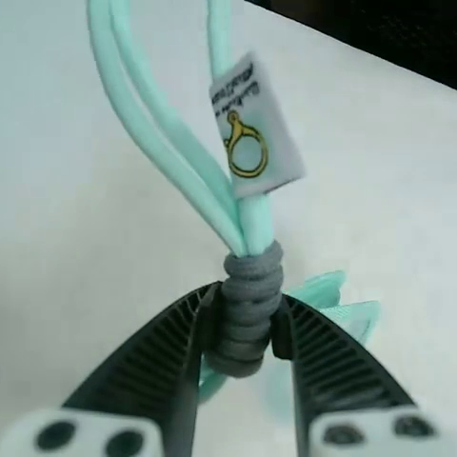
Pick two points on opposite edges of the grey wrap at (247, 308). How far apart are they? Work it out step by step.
Real span ≈ 3.7 cm
Edges: (235, 377), (257, 256)
Span in pixels = √((257 − 235)² + (377 − 256)²) = 123 px
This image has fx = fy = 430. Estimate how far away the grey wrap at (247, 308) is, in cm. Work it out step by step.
Depth = focal length × real span / span in pixels = 430 × 3.7 / 123 = 12.9 cm
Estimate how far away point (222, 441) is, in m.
0.288
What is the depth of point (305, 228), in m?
0.338
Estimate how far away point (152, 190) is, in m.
0.346
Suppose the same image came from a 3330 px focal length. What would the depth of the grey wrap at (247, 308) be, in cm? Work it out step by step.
Depth = focal length × real span / span in pixels = 3330 × 3.7 / 123 = 100.2 cm
